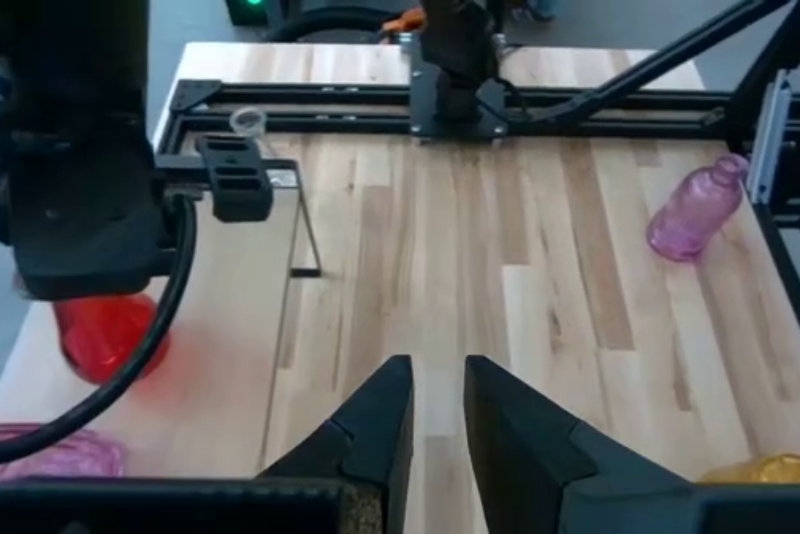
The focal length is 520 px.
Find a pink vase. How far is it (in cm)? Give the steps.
Position in the image: (702, 205)
Opposite edges: (659, 254), (741, 157)
Apparent span = sqrt((741 - 659)^2 + (254 - 157)^2) = 127 px
Actual span: about 13.2 cm
Depth = focal length * actual span / apparent span = 520 * 13.2 / 127 = 54.0 cm
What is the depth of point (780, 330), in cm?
54.7
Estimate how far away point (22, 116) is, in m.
0.197
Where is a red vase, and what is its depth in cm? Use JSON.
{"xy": [103, 324], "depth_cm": 33.0}
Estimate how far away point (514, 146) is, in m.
0.679
